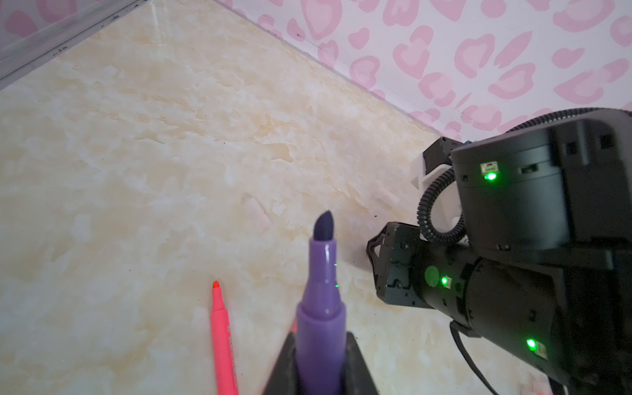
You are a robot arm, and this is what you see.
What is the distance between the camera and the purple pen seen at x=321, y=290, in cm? Somewhere near 6.7 centimeters.
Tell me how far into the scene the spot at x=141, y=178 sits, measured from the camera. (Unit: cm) Approximately 25.8 centimeters.
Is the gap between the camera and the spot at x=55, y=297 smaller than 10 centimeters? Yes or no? No
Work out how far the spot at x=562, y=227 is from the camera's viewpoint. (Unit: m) Its depth is about 0.110 meters.
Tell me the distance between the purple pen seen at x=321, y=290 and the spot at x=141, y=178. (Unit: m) Roughly 0.266 meters.
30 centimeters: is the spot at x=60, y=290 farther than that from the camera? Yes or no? No
